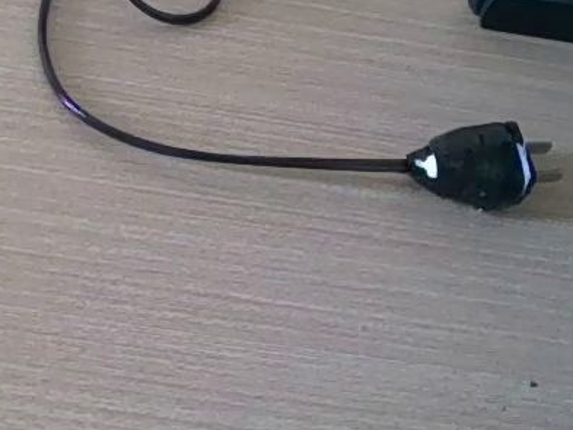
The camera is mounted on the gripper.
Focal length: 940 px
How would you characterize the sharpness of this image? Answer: Slightly soft and grainy.
Which sits in front relative to the camera, the point at (111, 360) or the point at (427, 236)? Answer: That's the point at (111, 360).
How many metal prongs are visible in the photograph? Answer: There are two metal prongs visible.
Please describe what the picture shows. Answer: The picture shows a black electrical plug with a dark cord lying on a light wood-grain surface, with part of a dark object at the upper right edge.
How far is the power plug @ (477, 165) from me, looking through this camera? Report lengths in cm. Answer: 37.8 cm.
